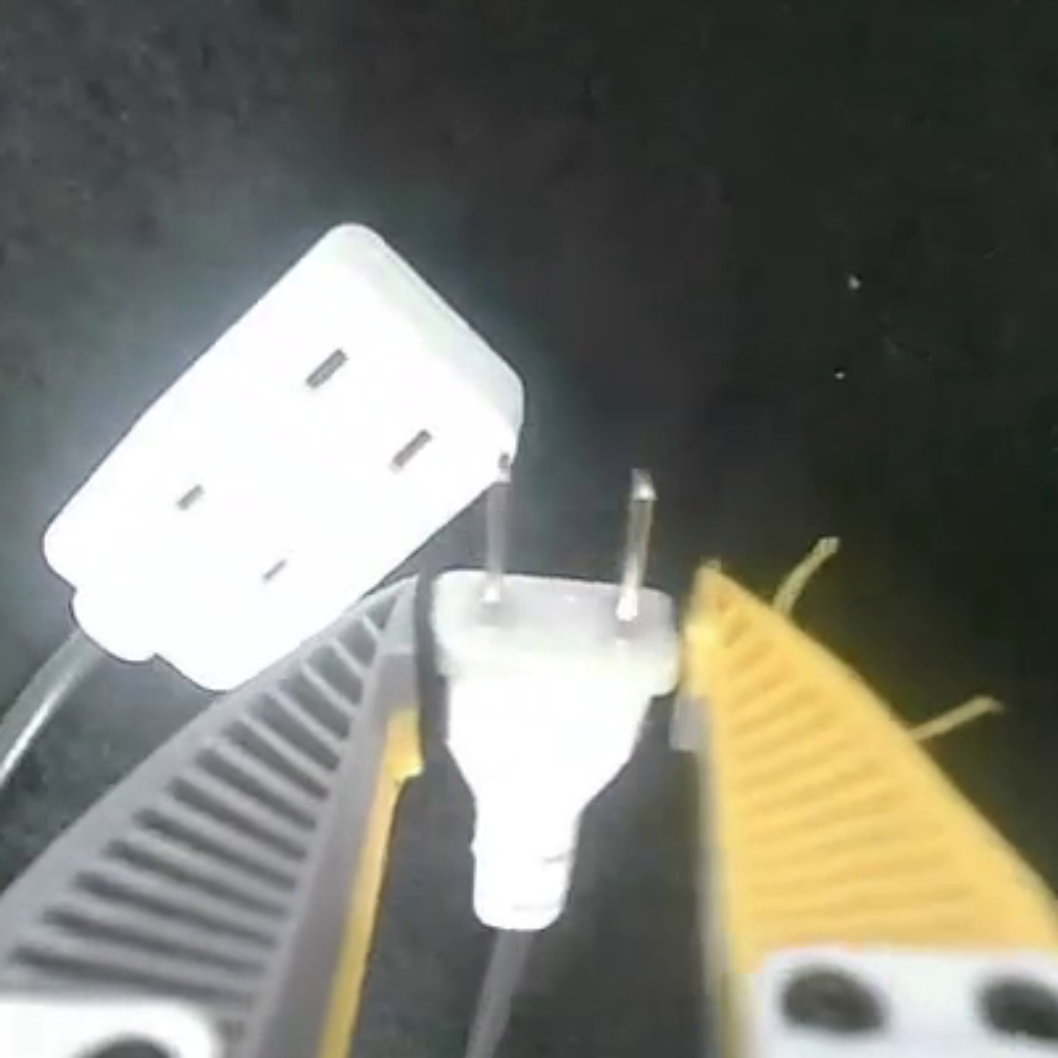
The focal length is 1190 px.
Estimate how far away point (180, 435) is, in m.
0.135
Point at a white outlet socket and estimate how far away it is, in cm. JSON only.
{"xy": [293, 456], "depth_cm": 13.5}
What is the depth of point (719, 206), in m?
0.145
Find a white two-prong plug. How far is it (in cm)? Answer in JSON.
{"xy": [538, 719], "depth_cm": 12.8}
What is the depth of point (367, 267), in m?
0.130
